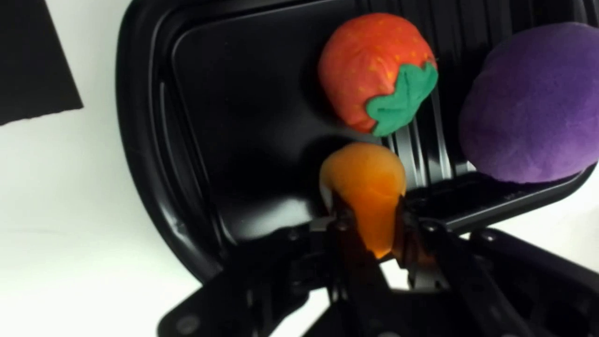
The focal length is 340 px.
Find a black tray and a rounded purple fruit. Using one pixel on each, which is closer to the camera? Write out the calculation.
Black tray: at (248, 89), depth ≈ 17.7 cm
Rounded purple fruit: at (538, 103), depth ≈ 15.1 cm
Depths: 15.1 < 17.7
Closer to the camera: rounded purple fruit
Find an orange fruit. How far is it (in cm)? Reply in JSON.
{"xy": [365, 164], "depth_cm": 15.6}
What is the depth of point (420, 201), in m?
0.207
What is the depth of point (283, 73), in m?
0.180
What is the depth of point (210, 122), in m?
0.176
